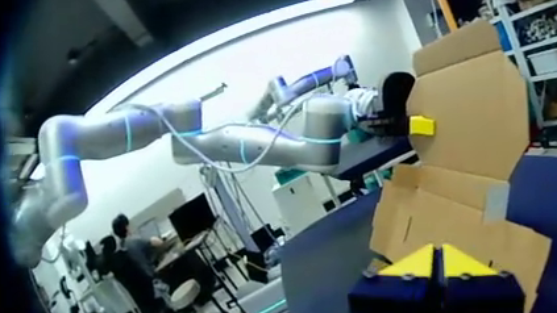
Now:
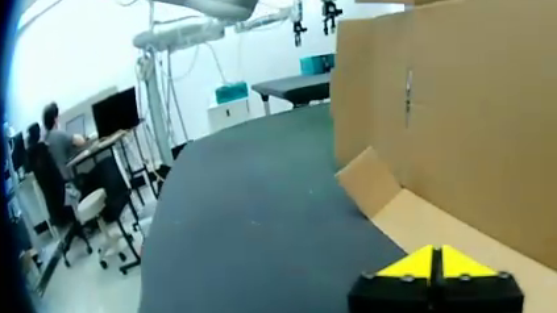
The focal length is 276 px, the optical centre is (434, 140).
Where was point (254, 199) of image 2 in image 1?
[345, 282]
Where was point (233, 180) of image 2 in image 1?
[329, 272]
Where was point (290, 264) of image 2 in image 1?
hidden
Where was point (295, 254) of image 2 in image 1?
hidden
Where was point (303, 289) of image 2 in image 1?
out of view
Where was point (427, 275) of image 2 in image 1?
on the gripper
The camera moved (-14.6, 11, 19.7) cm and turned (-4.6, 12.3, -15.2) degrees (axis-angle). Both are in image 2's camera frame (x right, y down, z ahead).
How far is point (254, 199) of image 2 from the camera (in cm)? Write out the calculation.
In image 1: (345, 282)
Lens distortion: too large to triangulate
Estimated depth ≈ 22.3 cm
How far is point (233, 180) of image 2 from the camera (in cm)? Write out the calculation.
In image 1: (329, 272)
Lens distortion: too large to triangulate
Estimated depth ≈ 25.7 cm
